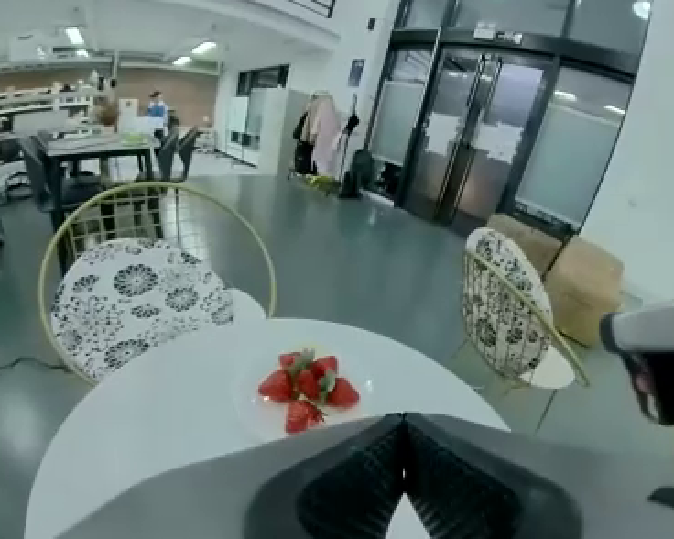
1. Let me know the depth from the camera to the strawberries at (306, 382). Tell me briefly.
Approximately 0.3 m.
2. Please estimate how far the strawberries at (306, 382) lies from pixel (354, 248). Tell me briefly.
Straight line: 2.4 m.
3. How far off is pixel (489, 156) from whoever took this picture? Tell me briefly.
The depth is 3.0 m.
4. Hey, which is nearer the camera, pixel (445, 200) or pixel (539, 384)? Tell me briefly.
It's pixel (539, 384).
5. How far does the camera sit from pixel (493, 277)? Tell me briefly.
0.6 m.
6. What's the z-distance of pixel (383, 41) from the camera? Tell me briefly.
I'd say 3.5 m.
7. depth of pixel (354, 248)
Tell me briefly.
Approximately 2.6 m.
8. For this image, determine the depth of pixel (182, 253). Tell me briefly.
About 0.7 m.
